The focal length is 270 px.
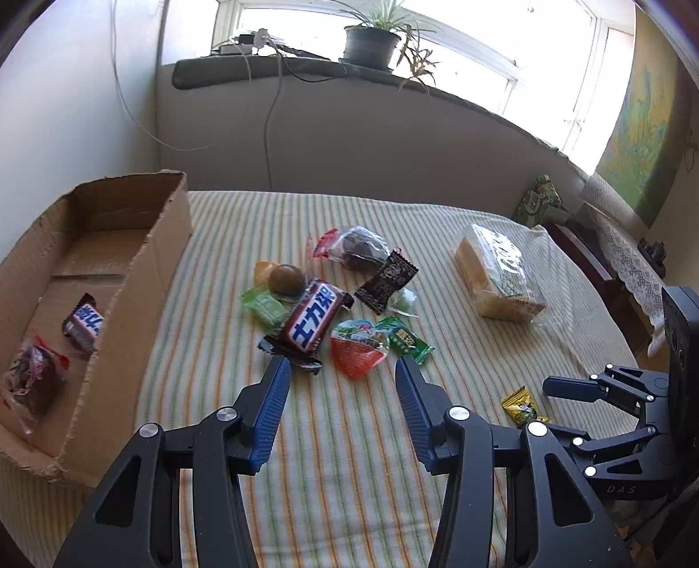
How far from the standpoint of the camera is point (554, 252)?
386 mm

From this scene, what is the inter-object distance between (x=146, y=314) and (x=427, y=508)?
20.7cm

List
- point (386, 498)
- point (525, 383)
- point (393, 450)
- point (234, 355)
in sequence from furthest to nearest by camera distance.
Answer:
point (525, 383) > point (234, 355) > point (393, 450) > point (386, 498)

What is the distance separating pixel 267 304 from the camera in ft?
0.631

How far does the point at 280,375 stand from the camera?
3.97 inches

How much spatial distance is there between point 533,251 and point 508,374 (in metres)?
0.276

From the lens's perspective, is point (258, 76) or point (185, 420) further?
point (258, 76)

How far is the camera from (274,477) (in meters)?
0.113

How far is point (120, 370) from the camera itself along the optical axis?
10.1cm

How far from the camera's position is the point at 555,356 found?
0.218 m

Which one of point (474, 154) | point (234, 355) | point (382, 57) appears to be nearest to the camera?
point (234, 355)

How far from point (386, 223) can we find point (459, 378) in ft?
0.653

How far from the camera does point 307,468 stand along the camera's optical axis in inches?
4.80

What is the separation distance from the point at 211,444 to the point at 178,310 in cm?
14.9

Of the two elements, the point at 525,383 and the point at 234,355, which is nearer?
the point at 234,355

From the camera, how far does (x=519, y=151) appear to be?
27.43 inches

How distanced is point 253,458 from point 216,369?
0.105 meters

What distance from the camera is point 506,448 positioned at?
6.0 centimetres

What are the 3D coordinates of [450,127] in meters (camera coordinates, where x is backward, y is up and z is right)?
(-0.619, 0.422, 0.275)

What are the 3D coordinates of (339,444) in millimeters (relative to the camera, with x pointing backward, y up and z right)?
(-136, -90, -5)

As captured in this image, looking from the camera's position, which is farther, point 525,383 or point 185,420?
point 525,383

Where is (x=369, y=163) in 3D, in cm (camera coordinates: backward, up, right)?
(-65.5, 30.9, 5.3)

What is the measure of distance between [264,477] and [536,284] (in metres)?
0.294
